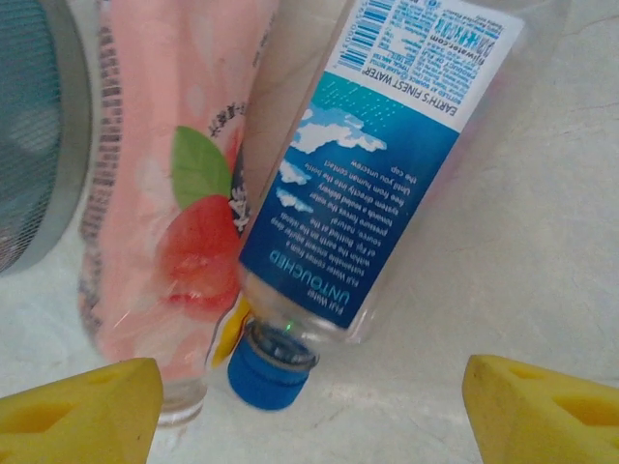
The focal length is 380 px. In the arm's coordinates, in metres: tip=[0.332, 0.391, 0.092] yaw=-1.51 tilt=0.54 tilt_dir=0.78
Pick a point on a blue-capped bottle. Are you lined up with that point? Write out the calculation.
Blue-capped bottle: at (377, 184)
Going straight down, the gripper lands at: (337, 346)
Offset right in the image ≈ 0.013 m
Offset up in the image ≈ 0.047 m
Image right, in the arm's axes = (cos(yaw), sin(yaw)) = (cos(-1.51), sin(-1.51)) = (0.061, -0.998)
Image up, in the arm's axes = (-sin(yaw), cos(yaw)) = (0.998, 0.061)
Move = offset right · image right + offset up · image up = 0.013 · (0.061, -0.998) + 0.047 · (0.998, 0.061) = (0.048, -0.010) m
Goal = tip + move = (0.332, 0.391) + (0.048, -0.010) = (0.380, 0.381) m
Distance to move = √(0.048² + (-0.010)²) = 0.049 m
Lined up (within 0.02 m)? 0.049 ≥ 0.02, so no
